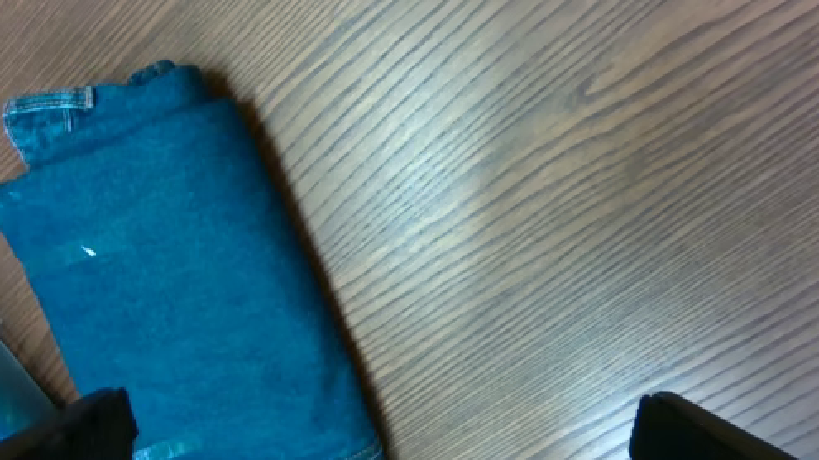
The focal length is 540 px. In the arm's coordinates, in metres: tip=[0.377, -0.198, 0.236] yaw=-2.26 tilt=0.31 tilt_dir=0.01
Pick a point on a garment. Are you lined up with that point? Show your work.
Garment: pixel (139, 215)
Spot straight below the gripper: (465, 204)
Gap right in the picture ≈ -0.183 m
Gap up in the picture ≈ -0.004 m
Picture right, in the arm's axes = (cos(yaw), sin(yaw)) = (cos(-2.26), sin(-2.26)) = (-0.636, -0.772)
Picture up, in the arm's axes = (-sin(yaw), cos(yaw)) = (0.772, -0.636)
Move = gap right × picture right + gap up × picture up = -0.183 × (-0.636, -0.772) + (-0.004) × (0.772, -0.636) = (0.113, 0.144) m
Target = tip + move = (0.377, -0.198) + (0.113, 0.144) = (0.490, -0.054) m
Distance to move = √(0.113² + 0.144²) = 0.183 m
Lined up (within 0.02 m)? 0.183 ≥ 0.02, so no
